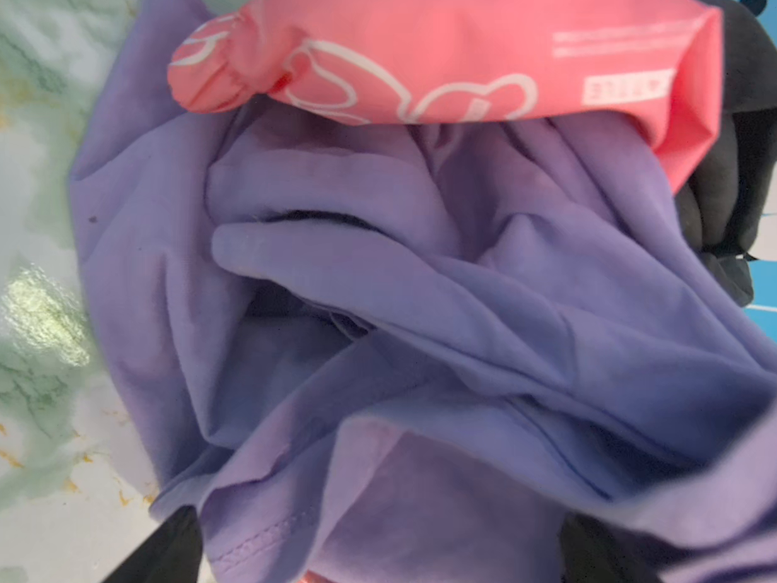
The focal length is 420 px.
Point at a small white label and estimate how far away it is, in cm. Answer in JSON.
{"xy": [636, 86], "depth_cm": 9.8}
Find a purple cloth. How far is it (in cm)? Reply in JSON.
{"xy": [426, 341], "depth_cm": 9.9}
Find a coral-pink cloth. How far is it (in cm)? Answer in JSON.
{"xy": [388, 28], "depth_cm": 9.3}
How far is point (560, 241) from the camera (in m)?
0.12
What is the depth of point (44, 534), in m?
0.14
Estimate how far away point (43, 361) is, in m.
0.14
